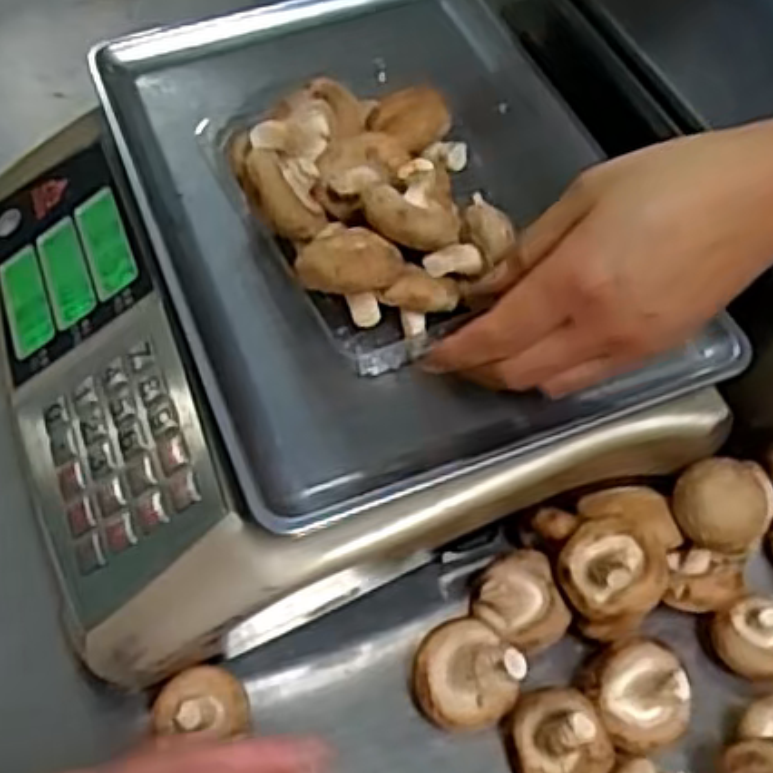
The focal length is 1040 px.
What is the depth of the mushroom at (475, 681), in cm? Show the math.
Opposite edges: (410, 675), (526, 675)
Real size ~ 5.3 cm
Size in pixels = 526 - 410 = 116 px
Depth = focal length * real size / size in pixels = 1040 * 5.3 / 116 = 47.5 cm
